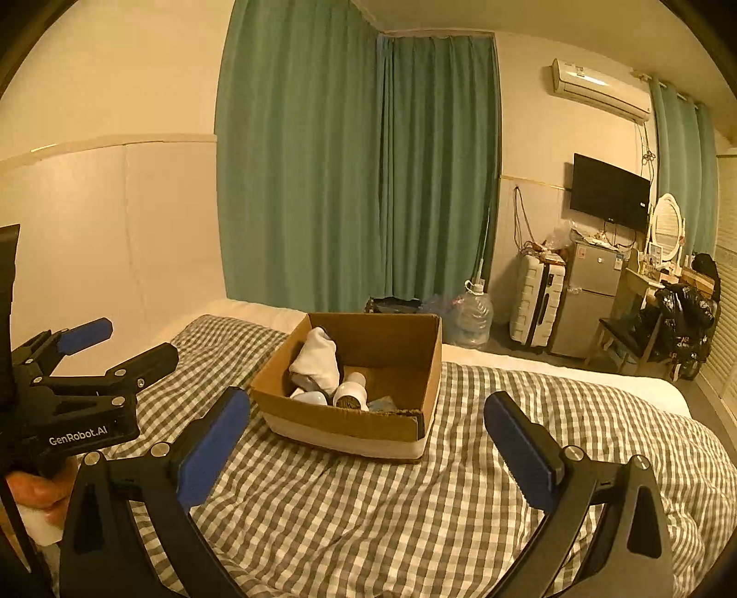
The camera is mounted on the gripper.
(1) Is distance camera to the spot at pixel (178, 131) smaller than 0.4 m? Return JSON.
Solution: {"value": false}
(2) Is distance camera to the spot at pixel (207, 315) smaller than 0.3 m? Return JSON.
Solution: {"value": false}
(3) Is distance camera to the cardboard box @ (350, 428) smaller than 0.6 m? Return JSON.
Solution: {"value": true}
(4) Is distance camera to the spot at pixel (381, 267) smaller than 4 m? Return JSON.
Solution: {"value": true}
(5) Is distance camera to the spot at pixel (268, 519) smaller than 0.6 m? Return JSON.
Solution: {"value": true}
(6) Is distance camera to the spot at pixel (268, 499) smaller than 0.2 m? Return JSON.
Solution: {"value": false}
